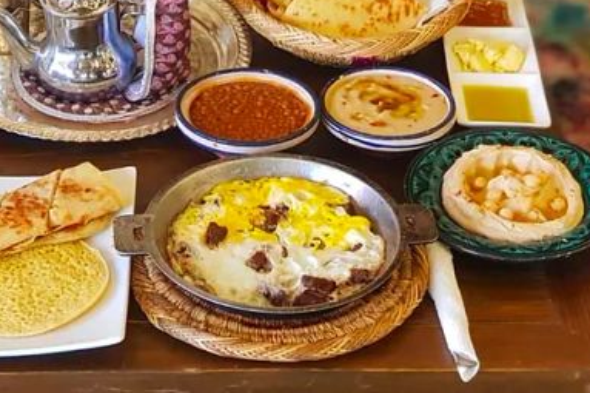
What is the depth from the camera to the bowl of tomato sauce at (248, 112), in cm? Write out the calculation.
Opposite edges: (174, 115), (320, 107)
True size across the view ≈ 18.7 cm
Size in pixels = √((320 − 174)² + (115 − 107)²) = 146 px
Focal length ≈ 1250 px
Distance = focal length × true size / size in pixels = 1250 × 18.7 / 146 = 160.1 cm
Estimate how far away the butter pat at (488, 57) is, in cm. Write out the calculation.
Opposite edges: (452, 52), (525, 58)
True size across the view ≈ 10.5 cm
Size in pixels = √((525 − 452)² + (58 − 52)²) = 73 px
Distance = focal length × true size / size in pixels = 1250 × 10.5 / 73 = 179.8 cm
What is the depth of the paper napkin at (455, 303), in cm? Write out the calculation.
Opposite edges: (433, 242), (468, 382)
True size across the view ≈ 15.2 cm
Size in pixels = √((468 − 433)² + (382 − 242)²) = 144 px
Distance = focal length × true size / size in pixels = 1250 × 15.2 / 144 = 131.9 cm
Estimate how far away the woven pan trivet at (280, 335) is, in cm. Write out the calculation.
Opposite edges: (138, 305), (427, 293)
True size across the view ≈ 30.1 cm
Size in pixels = √((427 − 138)² + (305 − 293)²) = 289 px
Distance = focal length × true size / size in pixels = 1250 × 30.1 / 289 = 130.2 cm
